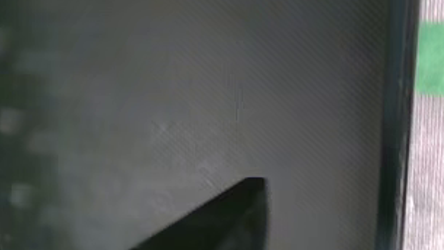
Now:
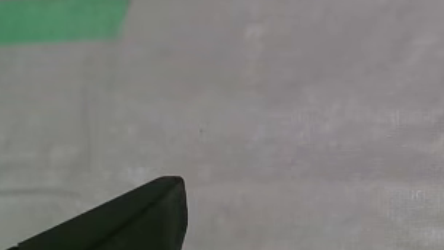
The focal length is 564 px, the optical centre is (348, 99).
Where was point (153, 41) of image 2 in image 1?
out of view
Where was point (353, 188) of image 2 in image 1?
out of view
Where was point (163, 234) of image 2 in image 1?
on the gripper
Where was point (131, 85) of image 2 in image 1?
out of view
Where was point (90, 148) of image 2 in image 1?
out of view
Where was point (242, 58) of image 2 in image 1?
out of view
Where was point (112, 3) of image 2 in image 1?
out of view
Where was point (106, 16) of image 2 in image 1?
out of view
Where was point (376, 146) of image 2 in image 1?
out of view
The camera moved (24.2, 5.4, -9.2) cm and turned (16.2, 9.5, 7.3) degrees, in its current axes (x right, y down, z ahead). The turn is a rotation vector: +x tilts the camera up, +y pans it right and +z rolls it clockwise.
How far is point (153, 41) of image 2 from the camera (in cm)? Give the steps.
In image 1: out of view, so can't triangulate
Depth ≈ 23.8 cm
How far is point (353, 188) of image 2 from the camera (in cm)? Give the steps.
In image 1: out of view, so can't triangulate
Depth ≈ 24.3 cm
